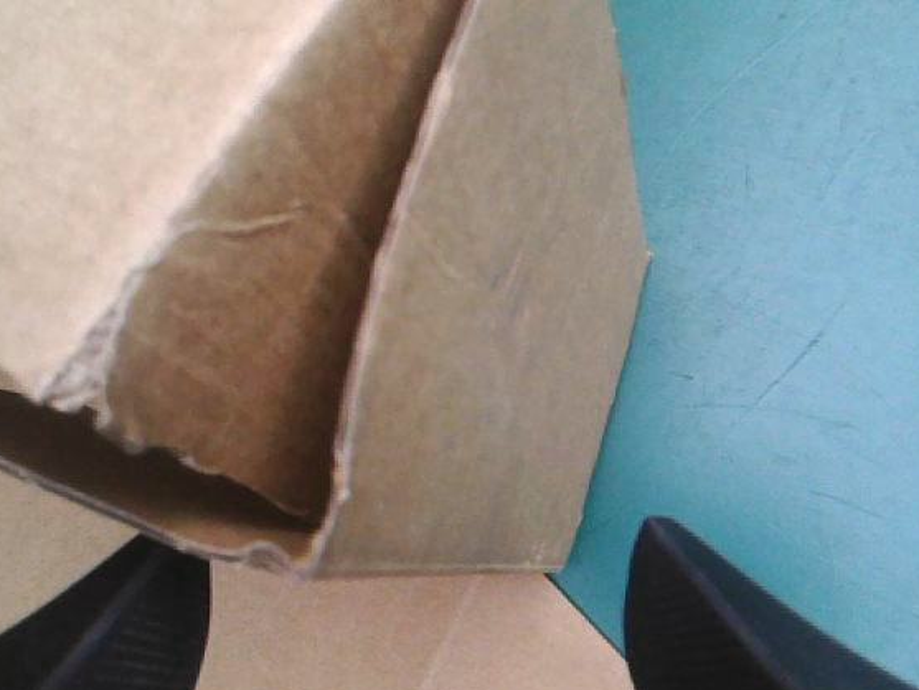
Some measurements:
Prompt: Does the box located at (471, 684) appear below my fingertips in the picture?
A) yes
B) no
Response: A

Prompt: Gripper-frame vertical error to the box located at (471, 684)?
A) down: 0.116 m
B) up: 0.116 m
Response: A

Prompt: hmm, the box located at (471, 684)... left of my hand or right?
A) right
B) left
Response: A

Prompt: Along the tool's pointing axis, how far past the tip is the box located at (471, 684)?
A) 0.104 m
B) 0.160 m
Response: A

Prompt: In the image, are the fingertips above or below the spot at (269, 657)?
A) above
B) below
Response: A

